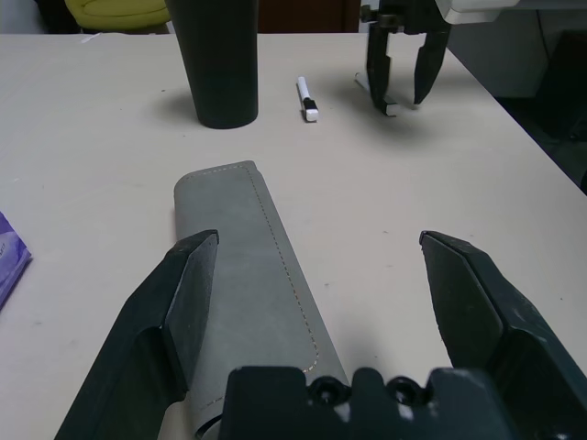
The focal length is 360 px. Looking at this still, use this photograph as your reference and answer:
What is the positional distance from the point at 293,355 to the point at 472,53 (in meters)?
2.24

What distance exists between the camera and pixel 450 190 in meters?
0.26

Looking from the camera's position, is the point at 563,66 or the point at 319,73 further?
the point at 563,66

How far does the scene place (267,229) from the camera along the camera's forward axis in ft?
0.62

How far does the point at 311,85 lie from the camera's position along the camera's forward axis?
0.42 meters

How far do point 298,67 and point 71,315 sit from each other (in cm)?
40.7

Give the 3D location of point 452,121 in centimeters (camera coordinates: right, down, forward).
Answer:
(15.2, -9.6, 34.6)

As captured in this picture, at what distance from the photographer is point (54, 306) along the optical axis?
18.7cm

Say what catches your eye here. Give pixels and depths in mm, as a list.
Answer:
- case [247,266]: 169 mm

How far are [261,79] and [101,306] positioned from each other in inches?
13.66

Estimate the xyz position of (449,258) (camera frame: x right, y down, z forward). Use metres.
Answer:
(0.045, 0.011, 0.103)

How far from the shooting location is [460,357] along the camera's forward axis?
0.09 meters

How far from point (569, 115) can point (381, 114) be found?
196.1 cm

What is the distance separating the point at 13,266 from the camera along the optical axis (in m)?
0.19

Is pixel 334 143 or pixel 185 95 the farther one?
pixel 185 95

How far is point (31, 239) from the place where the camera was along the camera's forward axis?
0.745ft

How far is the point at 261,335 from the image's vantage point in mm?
142

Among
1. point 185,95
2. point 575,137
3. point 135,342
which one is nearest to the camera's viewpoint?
point 135,342
